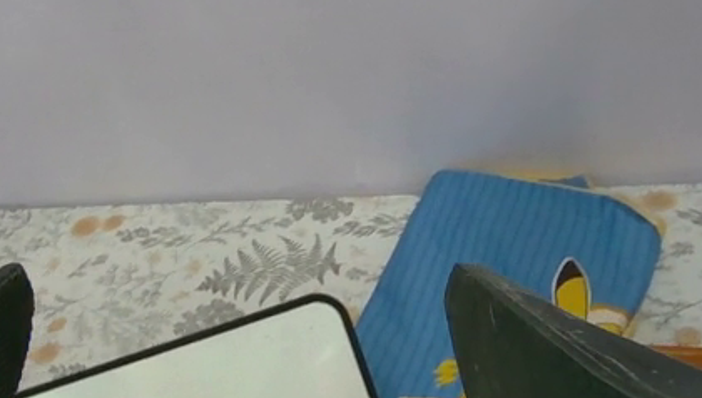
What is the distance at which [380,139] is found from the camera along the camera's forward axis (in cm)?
78.3

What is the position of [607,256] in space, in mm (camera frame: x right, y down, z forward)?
(222, 51, 676)

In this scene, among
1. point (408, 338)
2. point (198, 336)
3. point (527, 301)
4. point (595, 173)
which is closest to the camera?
point (527, 301)

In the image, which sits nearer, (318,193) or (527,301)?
(527,301)

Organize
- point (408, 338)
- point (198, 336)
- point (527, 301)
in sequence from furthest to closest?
point (408, 338)
point (198, 336)
point (527, 301)

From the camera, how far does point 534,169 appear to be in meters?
0.781

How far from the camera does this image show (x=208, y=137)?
0.812 meters

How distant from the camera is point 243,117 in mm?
785

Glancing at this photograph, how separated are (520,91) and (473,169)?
107mm

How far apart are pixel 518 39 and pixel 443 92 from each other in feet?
0.291

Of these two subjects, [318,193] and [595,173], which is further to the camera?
[318,193]

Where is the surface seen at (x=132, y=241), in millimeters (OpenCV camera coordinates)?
(-264, 52, 847)

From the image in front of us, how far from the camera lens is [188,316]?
74.0 cm

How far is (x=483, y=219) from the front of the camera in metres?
0.733

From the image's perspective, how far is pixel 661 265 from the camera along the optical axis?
683mm

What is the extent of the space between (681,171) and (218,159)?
482 millimetres

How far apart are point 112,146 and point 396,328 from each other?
0.411 meters

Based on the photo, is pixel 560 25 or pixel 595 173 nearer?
pixel 560 25

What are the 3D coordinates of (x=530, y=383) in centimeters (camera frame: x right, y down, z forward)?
(2.6, 2.8, 11.4)

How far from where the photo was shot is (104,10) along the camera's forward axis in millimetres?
713

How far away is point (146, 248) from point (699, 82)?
59.0cm

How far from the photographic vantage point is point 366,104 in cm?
75.3

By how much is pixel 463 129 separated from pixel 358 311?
215mm
